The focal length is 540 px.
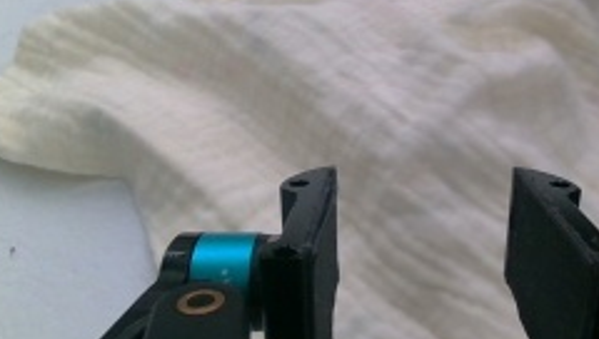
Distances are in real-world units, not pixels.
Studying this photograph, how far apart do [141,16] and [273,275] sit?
174 millimetres

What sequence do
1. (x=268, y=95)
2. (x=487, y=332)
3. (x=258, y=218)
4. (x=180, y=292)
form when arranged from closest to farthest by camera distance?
(x=180, y=292) → (x=487, y=332) → (x=258, y=218) → (x=268, y=95)

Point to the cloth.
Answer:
(443, 63)

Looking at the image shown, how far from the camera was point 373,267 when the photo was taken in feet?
0.568

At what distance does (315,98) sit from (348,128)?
0.66 inches

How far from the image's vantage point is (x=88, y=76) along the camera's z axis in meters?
0.219

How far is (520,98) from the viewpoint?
204 millimetres

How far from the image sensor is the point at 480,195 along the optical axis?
18.3 cm

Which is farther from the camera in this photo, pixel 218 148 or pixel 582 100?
pixel 582 100

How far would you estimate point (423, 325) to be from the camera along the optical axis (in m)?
0.162

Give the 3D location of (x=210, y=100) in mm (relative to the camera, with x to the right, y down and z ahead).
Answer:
(-33, -26, 216)

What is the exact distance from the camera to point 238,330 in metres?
0.066

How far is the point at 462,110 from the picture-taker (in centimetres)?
19.4

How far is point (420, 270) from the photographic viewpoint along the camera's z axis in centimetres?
17.2

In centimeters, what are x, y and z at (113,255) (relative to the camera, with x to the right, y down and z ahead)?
(-5.8, 2.7, 18.0)

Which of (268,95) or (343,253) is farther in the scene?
(268,95)

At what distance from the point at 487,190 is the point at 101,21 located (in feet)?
0.533

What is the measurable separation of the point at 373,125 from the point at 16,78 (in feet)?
0.454
